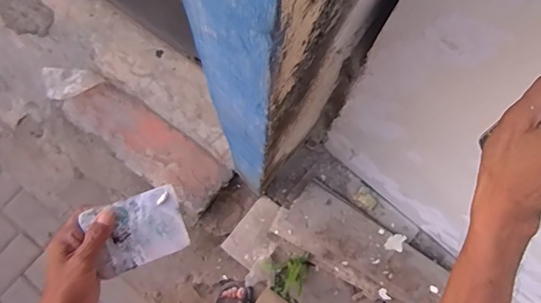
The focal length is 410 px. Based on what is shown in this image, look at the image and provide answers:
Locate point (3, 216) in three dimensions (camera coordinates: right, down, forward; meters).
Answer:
(-0.973, 0.236, 1.505)

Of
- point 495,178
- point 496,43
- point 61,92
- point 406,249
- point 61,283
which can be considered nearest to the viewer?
point 495,178

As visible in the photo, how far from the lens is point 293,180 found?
1393 mm

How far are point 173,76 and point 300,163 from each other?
0.510 m

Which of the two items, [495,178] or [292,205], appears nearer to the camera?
[495,178]

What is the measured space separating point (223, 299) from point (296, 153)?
54.5cm

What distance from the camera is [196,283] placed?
1.407 m

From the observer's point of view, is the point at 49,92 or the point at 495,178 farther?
the point at 49,92

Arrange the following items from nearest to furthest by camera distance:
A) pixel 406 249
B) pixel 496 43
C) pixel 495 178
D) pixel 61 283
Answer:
pixel 495 178 → pixel 61 283 → pixel 496 43 → pixel 406 249

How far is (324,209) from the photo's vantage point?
52.58 inches

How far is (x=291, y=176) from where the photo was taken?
4.566 ft

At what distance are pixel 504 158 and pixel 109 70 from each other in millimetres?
1329

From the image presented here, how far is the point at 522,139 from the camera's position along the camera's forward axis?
30.2cm

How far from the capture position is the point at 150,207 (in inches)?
19.02

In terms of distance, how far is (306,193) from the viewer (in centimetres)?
134.7

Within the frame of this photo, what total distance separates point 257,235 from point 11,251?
0.889 m

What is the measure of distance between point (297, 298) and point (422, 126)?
0.817 m

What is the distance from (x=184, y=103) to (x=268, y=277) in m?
0.648

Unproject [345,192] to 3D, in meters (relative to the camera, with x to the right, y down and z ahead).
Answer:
(0.249, 0.137, 1.368)

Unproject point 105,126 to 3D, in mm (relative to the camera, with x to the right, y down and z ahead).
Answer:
(-577, -88, 1443)

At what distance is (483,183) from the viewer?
1.079ft

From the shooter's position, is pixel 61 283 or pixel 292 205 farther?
pixel 292 205

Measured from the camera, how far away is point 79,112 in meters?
1.462
